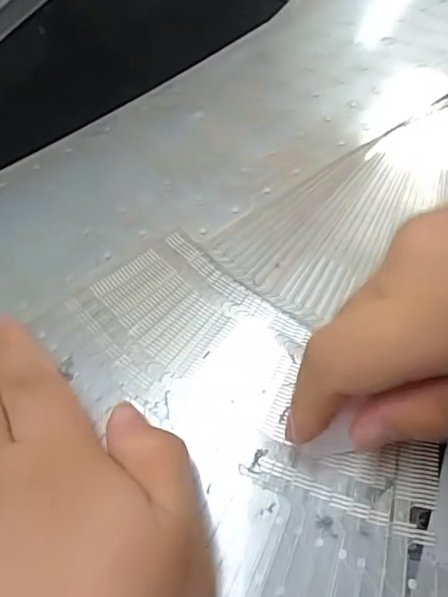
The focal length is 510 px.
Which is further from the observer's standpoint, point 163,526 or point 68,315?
point 68,315

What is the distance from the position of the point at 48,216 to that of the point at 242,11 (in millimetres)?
223

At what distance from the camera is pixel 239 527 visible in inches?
6.91

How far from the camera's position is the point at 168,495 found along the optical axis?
0.158 m

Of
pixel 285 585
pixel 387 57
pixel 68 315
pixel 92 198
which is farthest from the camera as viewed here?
pixel 387 57

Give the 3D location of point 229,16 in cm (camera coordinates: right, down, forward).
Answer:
(0.5, -20.8, 37.5)

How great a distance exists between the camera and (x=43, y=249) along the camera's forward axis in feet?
0.789

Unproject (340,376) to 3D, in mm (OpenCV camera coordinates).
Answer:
(33, 22, 141)

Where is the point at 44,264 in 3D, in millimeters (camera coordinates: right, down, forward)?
(-78, -15, 236)

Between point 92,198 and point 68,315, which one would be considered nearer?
point 68,315

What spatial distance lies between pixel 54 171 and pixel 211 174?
0.082 meters

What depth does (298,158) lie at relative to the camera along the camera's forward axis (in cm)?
25.0

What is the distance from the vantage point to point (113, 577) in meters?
0.137

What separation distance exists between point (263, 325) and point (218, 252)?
0.134 ft

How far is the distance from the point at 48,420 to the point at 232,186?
13.2 centimetres

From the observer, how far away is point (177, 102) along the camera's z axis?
0.285 meters

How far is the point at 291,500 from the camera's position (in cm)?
17.9

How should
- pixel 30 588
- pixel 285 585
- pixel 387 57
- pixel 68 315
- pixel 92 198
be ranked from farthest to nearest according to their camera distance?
pixel 387 57 → pixel 92 198 → pixel 68 315 → pixel 285 585 → pixel 30 588

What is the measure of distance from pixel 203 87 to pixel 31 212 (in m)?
0.115

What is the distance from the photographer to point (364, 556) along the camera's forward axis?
17.0cm

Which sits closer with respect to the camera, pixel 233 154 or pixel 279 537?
pixel 279 537

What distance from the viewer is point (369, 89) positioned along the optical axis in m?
0.273

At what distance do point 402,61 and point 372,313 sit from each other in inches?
8.36
